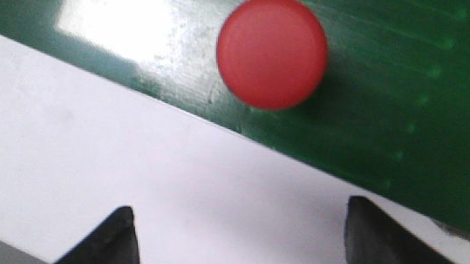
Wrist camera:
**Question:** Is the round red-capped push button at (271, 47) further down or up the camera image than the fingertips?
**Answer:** up

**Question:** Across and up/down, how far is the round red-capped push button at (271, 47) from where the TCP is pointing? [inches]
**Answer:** 0 to the right; 2 up

